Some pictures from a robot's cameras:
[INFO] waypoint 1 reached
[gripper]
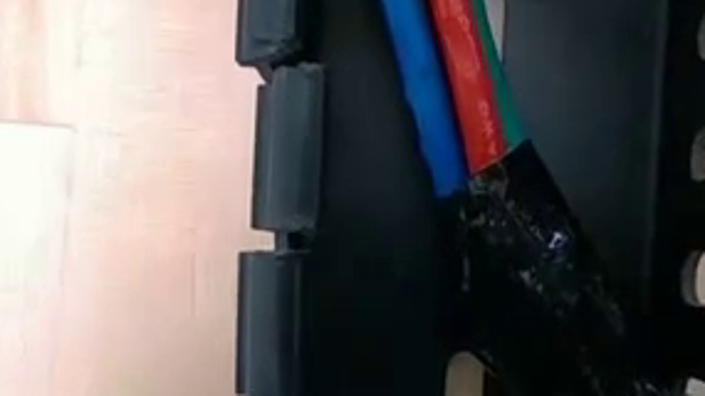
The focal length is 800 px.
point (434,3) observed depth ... 9.6 centimeters
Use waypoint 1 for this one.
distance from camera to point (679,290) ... 9.2 centimeters
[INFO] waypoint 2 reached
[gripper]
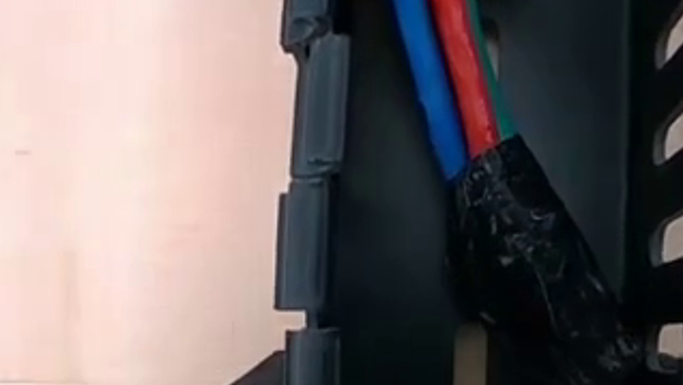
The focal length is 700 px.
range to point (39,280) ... 12.6 centimeters
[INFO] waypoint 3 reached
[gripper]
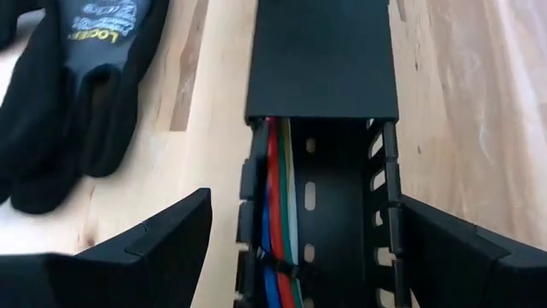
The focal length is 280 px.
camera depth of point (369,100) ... 9.2 centimeters
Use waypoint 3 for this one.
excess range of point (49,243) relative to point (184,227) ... 5.2 centimeters
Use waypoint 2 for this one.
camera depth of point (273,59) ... 12.7 centimeters
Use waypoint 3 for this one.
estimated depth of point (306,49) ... 10.0 centimeters
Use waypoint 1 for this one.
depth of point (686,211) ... 9.3 centimeters
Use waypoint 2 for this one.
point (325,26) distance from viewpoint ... 7.9 centimeters
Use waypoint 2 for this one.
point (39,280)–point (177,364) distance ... 2.9 centimeters
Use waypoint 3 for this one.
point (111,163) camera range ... 13.3 centimeters
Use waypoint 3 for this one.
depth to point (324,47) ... 10.0 centimeters
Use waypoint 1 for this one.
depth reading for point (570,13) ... 10.5 centimeters
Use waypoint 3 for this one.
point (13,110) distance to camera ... 12.9 centimeters
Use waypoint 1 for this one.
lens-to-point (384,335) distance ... 10.2 centimeters
